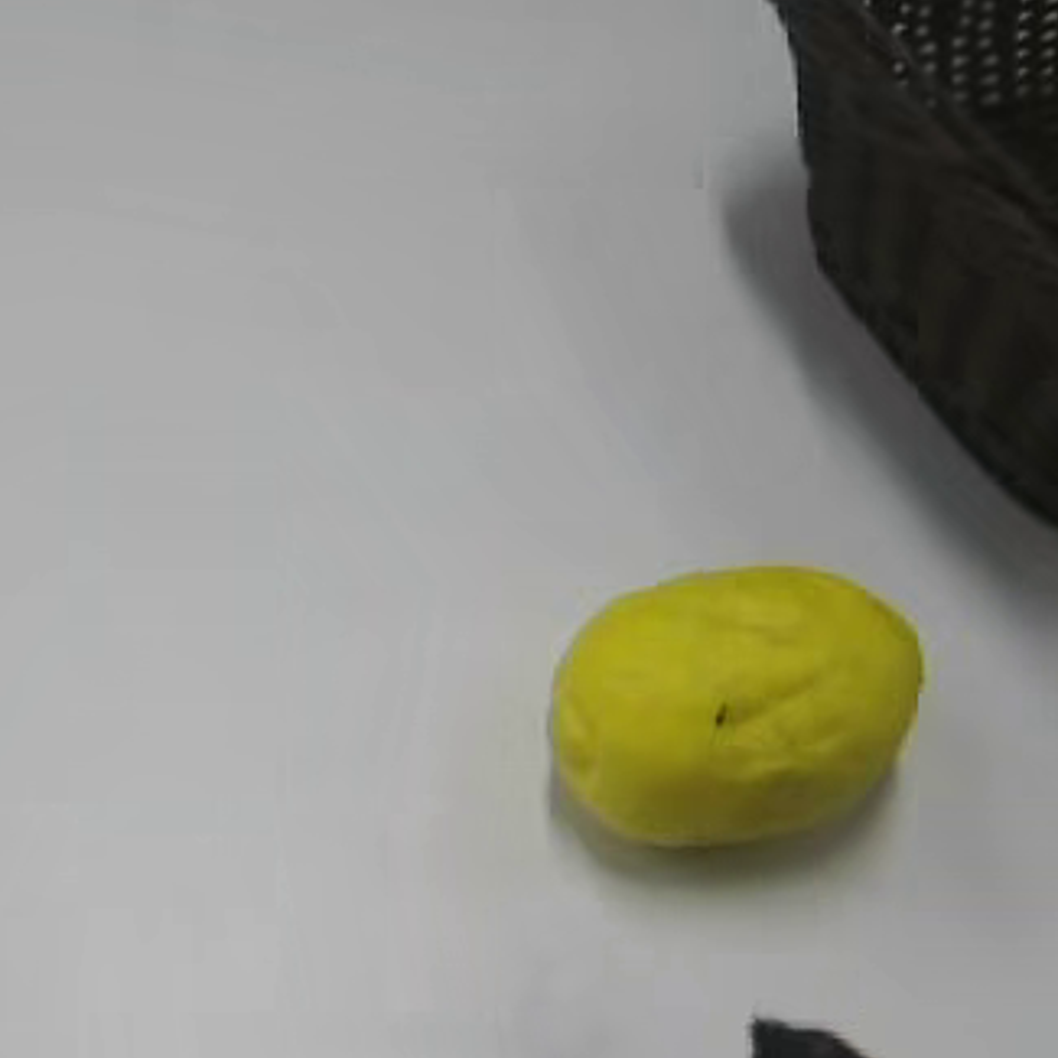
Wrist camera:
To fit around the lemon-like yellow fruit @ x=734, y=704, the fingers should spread 79 mm.
